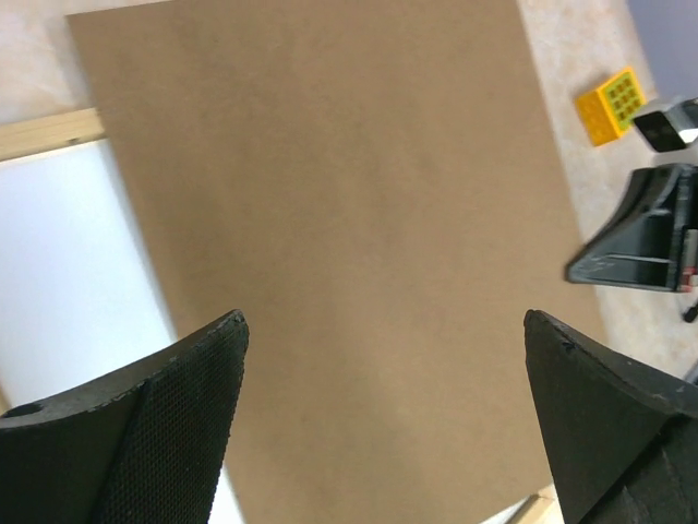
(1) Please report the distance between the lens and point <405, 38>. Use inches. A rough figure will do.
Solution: about 15 in
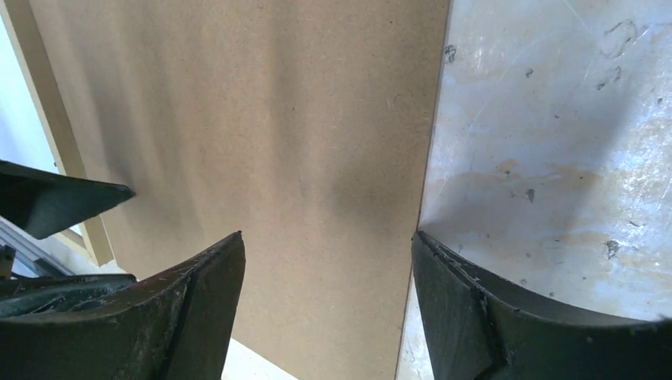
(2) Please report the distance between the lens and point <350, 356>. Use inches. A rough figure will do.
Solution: about 8 in
